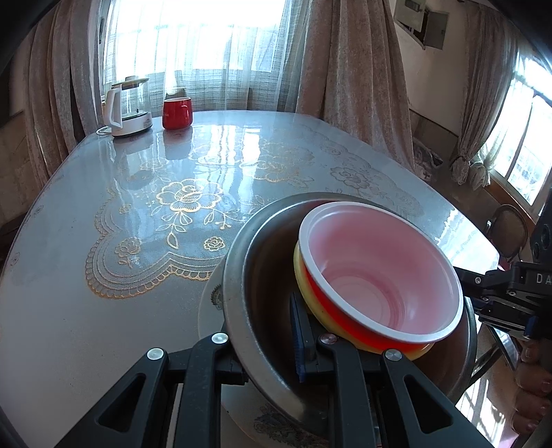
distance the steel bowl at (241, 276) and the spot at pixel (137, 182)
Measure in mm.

285 mm.

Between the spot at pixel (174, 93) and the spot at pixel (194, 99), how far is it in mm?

114 mm.

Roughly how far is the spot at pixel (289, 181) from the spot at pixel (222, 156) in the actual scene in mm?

139 mm.

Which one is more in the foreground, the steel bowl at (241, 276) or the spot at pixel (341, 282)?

The steel bowl at (241, 276).

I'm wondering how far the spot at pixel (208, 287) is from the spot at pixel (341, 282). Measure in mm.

94 mm.

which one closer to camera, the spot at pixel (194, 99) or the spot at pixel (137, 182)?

The spot at pixel (137, 182).

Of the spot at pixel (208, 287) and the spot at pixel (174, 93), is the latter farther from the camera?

Yep.

